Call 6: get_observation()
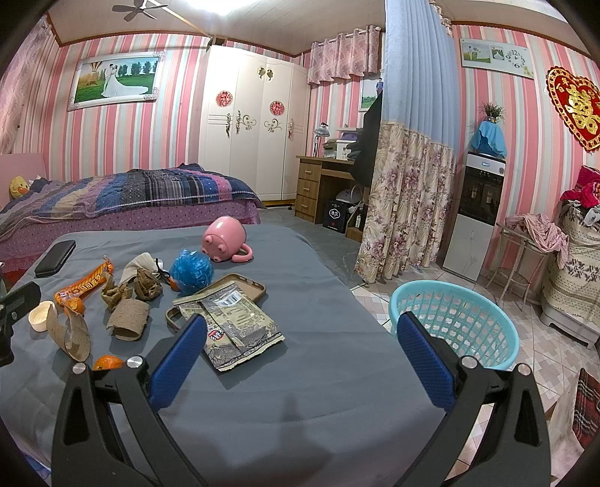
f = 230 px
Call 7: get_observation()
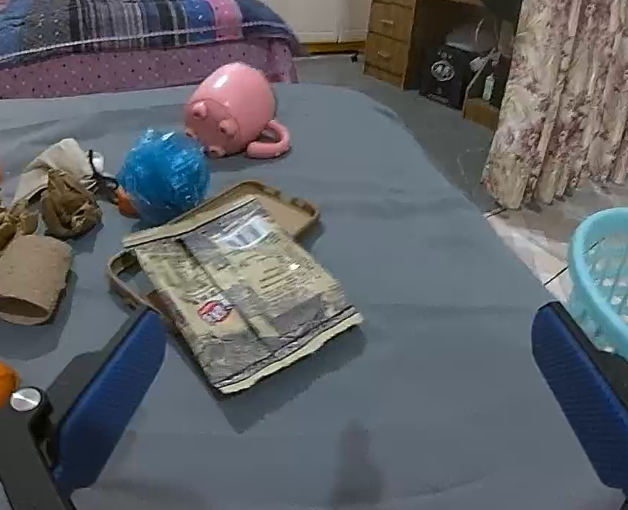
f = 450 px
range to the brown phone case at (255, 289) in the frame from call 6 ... 35.0 cm.
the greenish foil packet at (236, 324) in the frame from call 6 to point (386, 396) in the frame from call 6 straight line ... 18.7 cm.
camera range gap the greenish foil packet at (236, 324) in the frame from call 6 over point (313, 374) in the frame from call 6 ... 4.0 cm.
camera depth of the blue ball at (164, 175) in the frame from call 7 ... 27.9 cm.
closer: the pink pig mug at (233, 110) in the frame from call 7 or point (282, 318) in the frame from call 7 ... Point (282, 318) in the frame from call 7.
